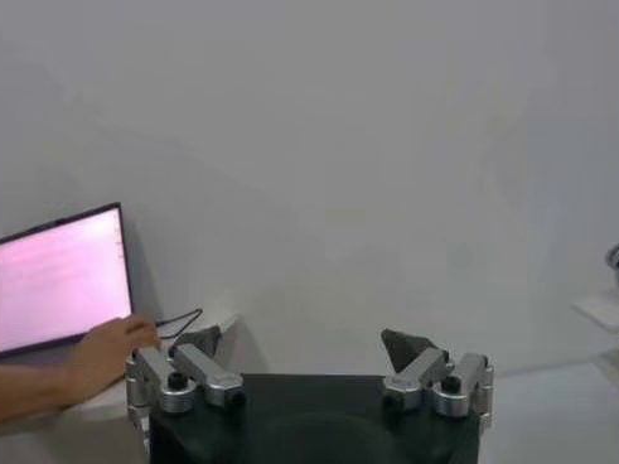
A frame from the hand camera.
Tell me the distance from the viewpoint to the surface at (335,30). Report lengths in metres. About 0.670 metres.
How far from the camera would you say the surface at (487,168) is (metres)? About 0.651 metres.
Say how far the surface at (115,378) is from the surface at (483,151). Report lengths in metres. About 0.607 metres.
distance the surface at (487,168) and the surface at (335,30)
Report lengths in metres. About 0.323 metres.
How much distance separates the camera from the surface at (115,378) (metres)? About 0.489 metres.
